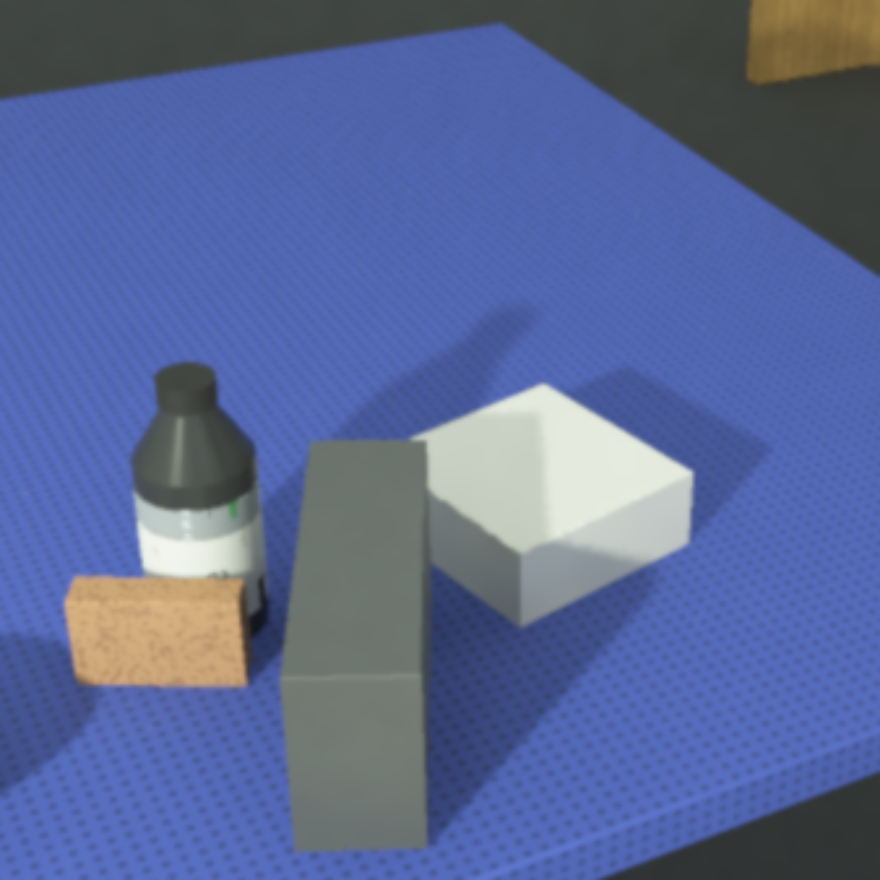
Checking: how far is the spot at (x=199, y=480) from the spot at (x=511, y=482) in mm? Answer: 182
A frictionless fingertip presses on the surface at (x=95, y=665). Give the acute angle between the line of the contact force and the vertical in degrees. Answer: 90
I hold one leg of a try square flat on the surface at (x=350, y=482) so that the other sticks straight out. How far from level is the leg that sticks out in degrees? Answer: 90
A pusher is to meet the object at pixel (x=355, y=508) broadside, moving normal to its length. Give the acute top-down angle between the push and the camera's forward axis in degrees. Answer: 90
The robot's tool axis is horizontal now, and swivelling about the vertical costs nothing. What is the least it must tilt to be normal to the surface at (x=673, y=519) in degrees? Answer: 0
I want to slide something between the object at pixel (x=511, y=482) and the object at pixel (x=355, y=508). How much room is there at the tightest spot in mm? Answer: 19
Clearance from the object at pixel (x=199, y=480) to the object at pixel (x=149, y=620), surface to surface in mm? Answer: 7
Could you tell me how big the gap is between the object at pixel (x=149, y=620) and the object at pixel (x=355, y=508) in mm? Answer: 32
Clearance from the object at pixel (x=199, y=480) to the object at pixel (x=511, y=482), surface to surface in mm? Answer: 88
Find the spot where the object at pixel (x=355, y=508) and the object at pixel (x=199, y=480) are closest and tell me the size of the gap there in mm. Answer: 26
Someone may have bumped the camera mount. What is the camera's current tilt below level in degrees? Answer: 31
